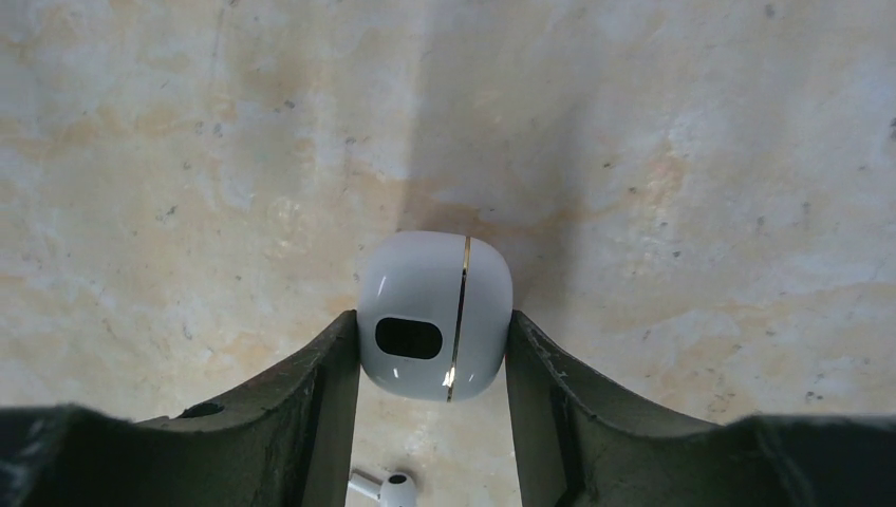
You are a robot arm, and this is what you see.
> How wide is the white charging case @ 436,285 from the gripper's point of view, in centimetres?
I'd put it at 4.2 centimetres.
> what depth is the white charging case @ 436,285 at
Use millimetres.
Depth: 121 millimetres.
